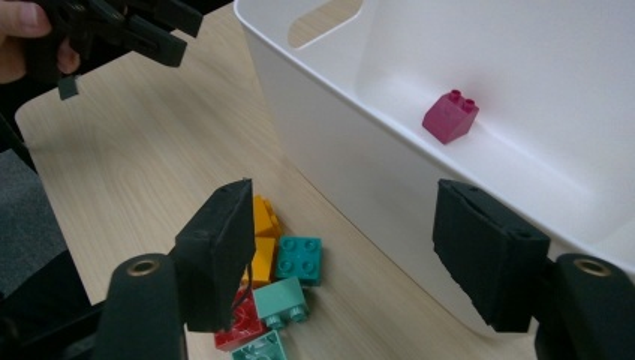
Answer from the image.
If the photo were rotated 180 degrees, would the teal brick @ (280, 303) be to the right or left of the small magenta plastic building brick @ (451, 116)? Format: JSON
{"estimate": "right"}

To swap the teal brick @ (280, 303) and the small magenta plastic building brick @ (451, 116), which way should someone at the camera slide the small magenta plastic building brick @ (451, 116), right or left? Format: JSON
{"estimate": "left"}

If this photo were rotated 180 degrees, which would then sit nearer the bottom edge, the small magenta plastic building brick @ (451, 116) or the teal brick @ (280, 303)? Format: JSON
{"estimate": "the small magenta plastic building brick"}

